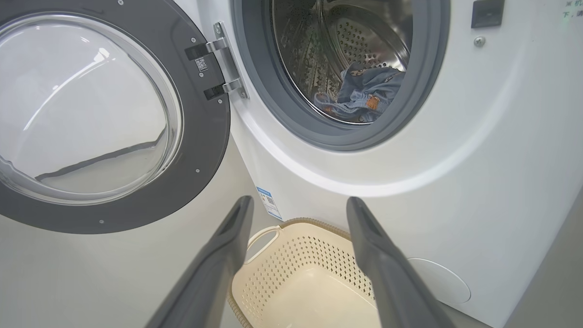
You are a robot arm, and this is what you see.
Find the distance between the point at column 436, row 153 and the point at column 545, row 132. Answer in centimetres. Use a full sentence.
Measured in 3D, the distance from the point at column 436, row 153 to the point at column 545, row 132 is 10.3 centimetres.
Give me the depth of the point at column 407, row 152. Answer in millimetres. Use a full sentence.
From the viewpoint of this photo, the point at column 407, row 152 is 321 millimetres away.
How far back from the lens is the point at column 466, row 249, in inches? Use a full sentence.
Relative to the camera, the point at column 466, row 249 sits at a depth of 12.2 inches.
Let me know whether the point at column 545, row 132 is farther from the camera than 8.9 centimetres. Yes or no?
yes
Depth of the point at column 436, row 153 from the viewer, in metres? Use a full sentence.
The point at column 436, row 153 sits 0.289 metres from the camera.
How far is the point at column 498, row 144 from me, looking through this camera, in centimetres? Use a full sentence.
In camera coordinates, the point at column 498, row 144 has a depth of 22.6 centimetres.
